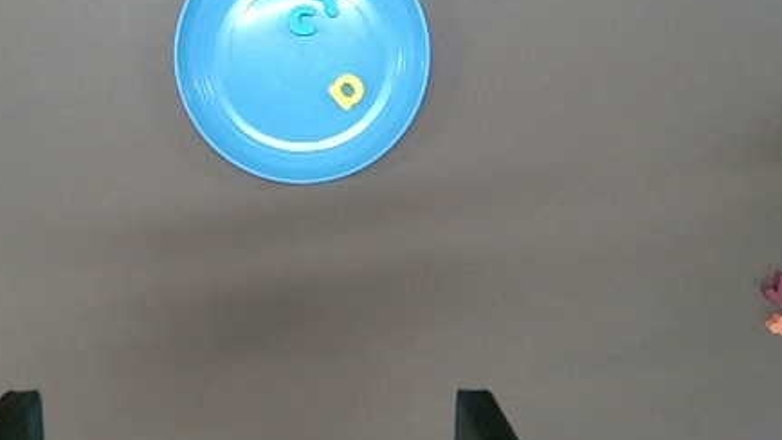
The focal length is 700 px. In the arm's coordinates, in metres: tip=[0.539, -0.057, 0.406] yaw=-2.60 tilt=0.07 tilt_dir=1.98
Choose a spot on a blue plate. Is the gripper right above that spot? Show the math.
Blue plate: pixel (238, 80)
Spot straight below the gripper: (288, 139)
Offset right in the image ≈ -0.039 m
Offset up in the image ≈ 0.048 m
Image right, in the arm's axes = (cos(yaw), sin(yaw)) = (cos(-2.60), sin(-2.60)) = (-0.857, -0.516)
Image up, in the arm's axes = (-sin(yaw), cos(yaw)) = (0.516, -0.857)
Move = offset right × image right + offset up × image up = -0.039 × (-0.857, -0.516) + 0.048 × (0.516, -0.857) = (0.058, -0.021) m
New position = tip + move = (0.539, -0.057) + (0.058, -0.021) = (0.597, -0.078) m
Distance to move = √(0.058² + (-0.021)²) = 0.062 m
Lined up (within 0.02 m)? 0.062 ≥ 0.02, so no
